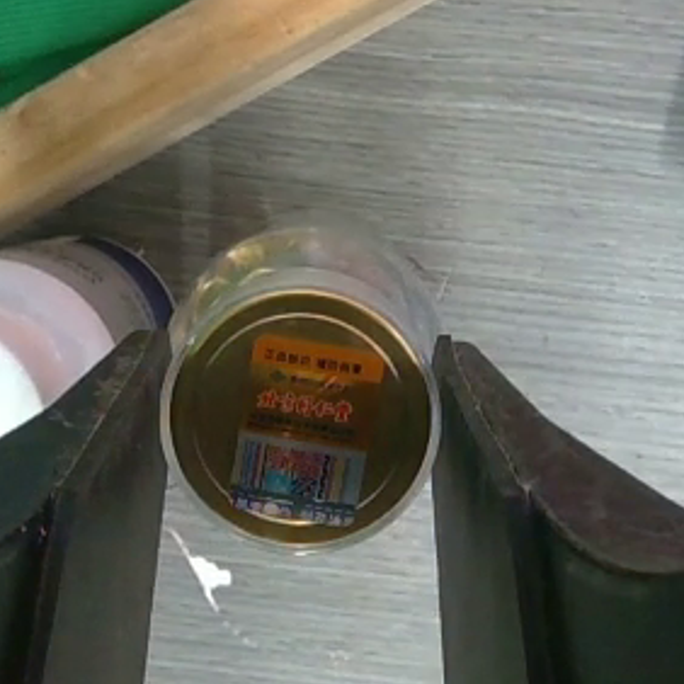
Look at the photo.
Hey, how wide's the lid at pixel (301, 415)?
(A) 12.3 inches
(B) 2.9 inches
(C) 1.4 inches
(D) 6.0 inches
(C) 1.4 inches
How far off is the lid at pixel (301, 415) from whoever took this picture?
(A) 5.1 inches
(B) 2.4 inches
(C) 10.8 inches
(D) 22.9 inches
(A) 5.1 inches
